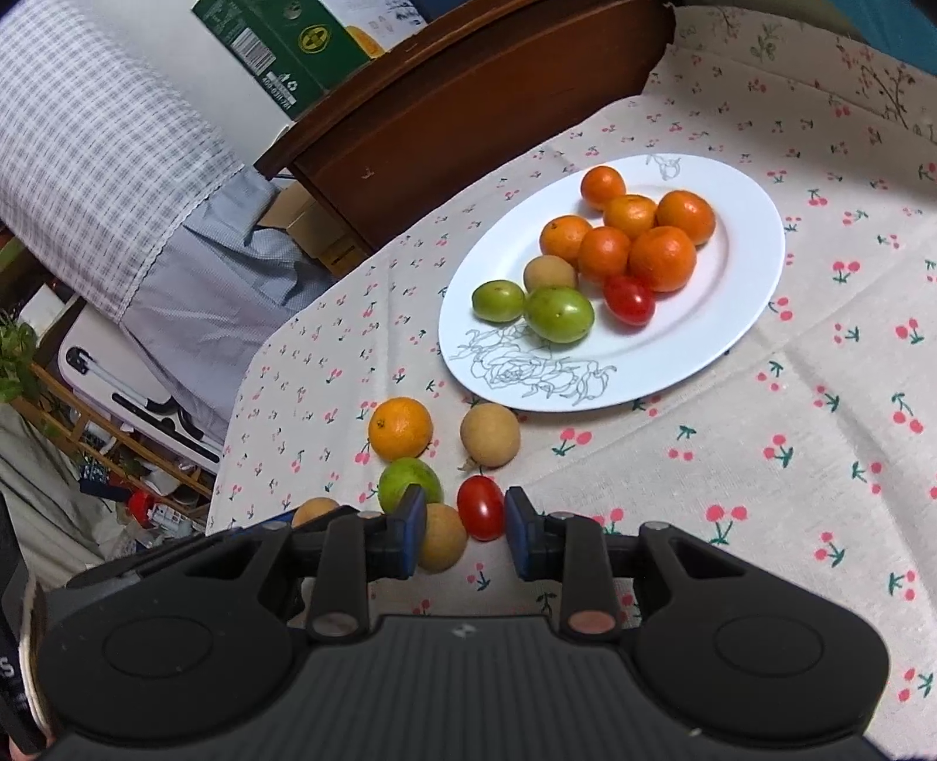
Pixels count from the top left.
### For reaching the red cherry tomato @ (479,500), does the green fruit @ (561,315) go up or down in the picture?
Down

### The red cherry tomato @ (479,500) is the goal: which vertical direction on screen gets the white plate @ (509,366) there?
Down

### Is the tan round fruit @ (489,432) narrow enough for fingers limited to a 2 inches opening?
Yes

